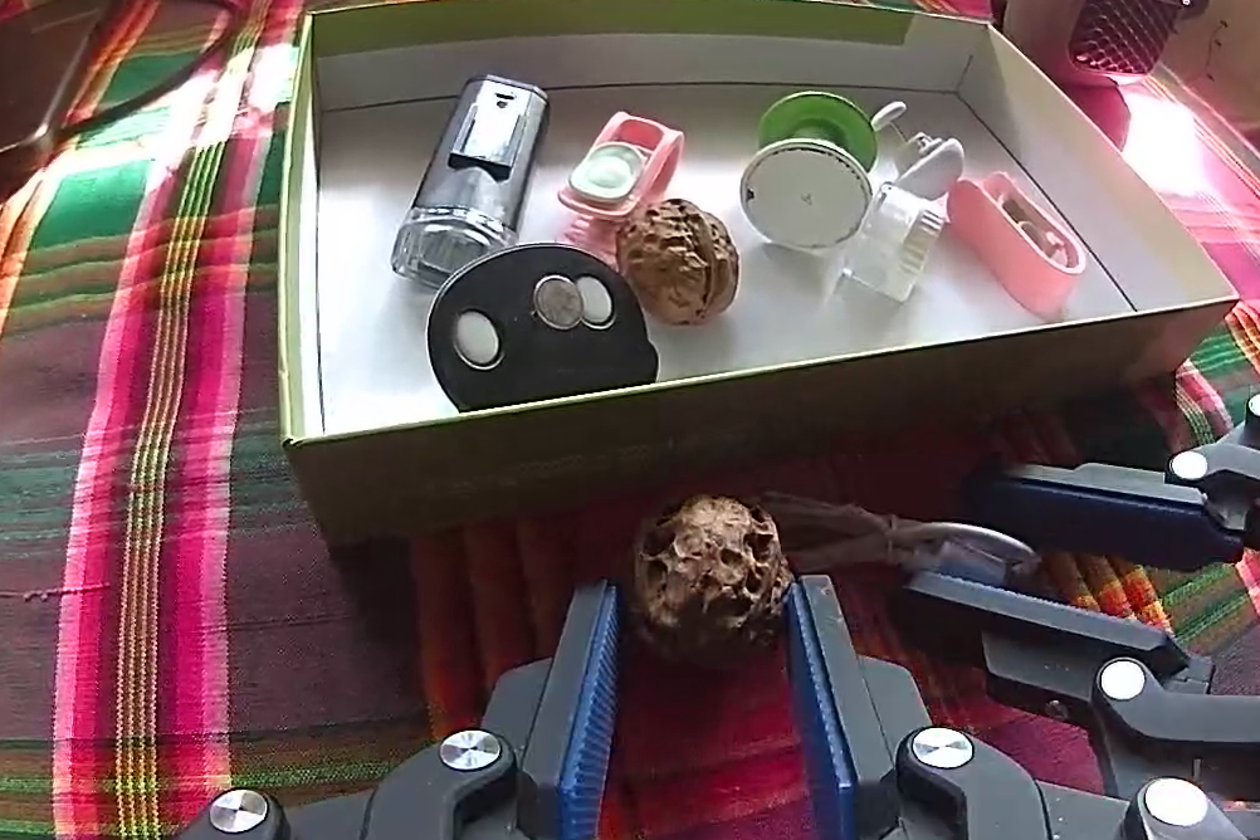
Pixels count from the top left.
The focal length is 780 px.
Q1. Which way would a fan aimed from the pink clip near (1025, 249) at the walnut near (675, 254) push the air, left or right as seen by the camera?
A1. left

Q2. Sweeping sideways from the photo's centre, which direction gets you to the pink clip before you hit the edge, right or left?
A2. right

